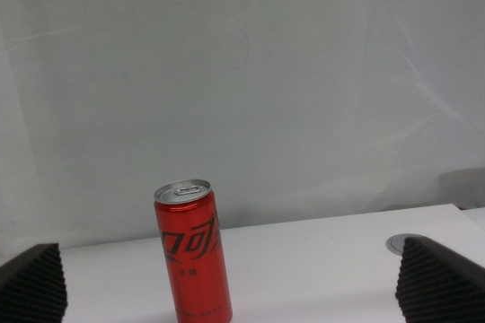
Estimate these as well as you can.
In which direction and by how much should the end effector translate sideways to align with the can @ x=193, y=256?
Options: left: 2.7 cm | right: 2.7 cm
left: 2.7 cm
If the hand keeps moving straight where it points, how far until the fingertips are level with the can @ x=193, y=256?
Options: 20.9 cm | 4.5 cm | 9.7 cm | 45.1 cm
20.9 cm
